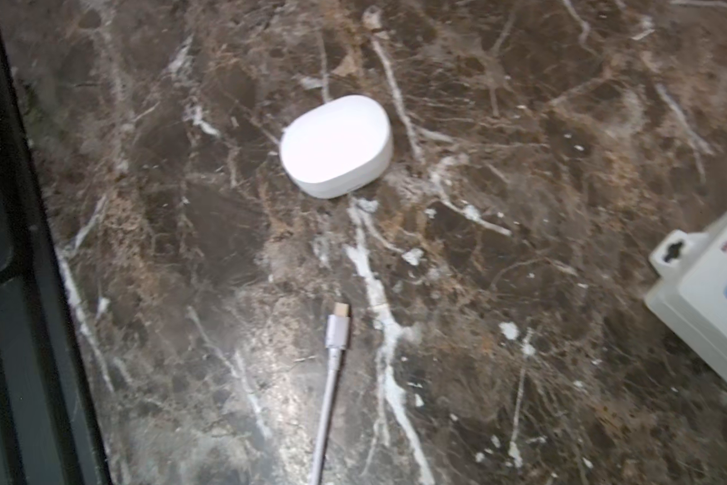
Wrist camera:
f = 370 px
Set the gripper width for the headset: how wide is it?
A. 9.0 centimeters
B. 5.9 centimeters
B.

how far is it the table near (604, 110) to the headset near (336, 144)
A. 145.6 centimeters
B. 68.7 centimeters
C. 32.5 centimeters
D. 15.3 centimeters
D.

